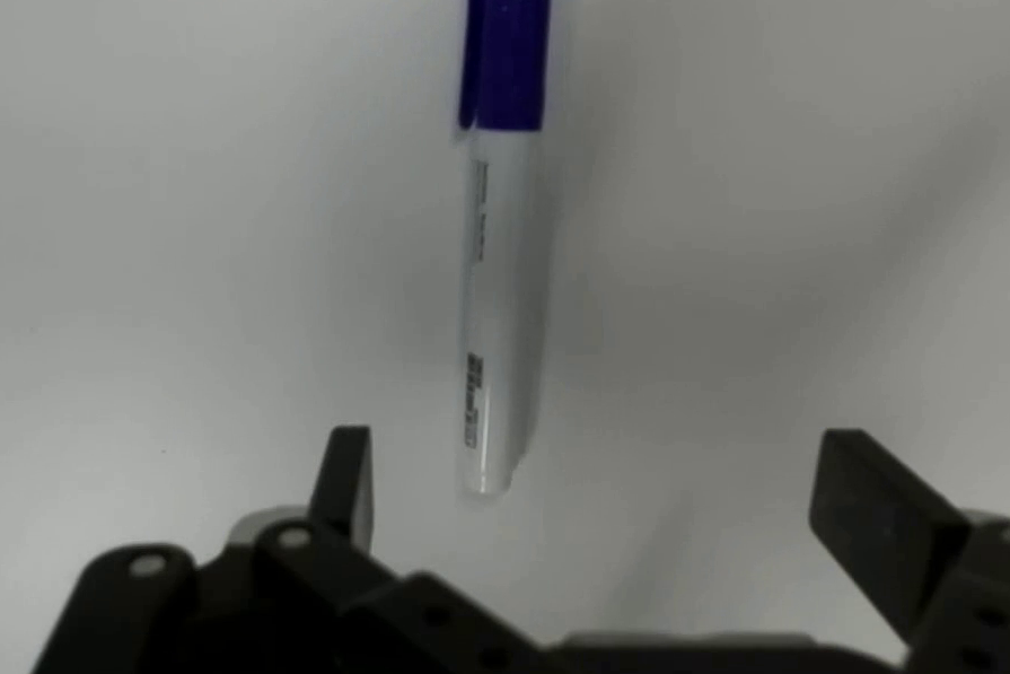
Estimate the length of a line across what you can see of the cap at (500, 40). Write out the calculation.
Real size ≈ 1.9 cm
Edge pixels: (465, 38), (546, 44)
Size in pixels = √((546 − 465)² + (44 − 38)²) = 81 px
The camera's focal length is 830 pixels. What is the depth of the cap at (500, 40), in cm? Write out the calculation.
Depth = focal length × real size ÷ size in pixels = 830 × 1.9 ÷ 81 = 19.5 cm
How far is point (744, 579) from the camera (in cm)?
24.3
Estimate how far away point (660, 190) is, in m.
0.208
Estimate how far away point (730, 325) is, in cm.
21.8
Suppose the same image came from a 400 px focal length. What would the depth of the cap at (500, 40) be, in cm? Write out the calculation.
Depth = focal length × real size ÷ size in pixels = 400 × 1.9 ÷ 81 = 9.4 cm
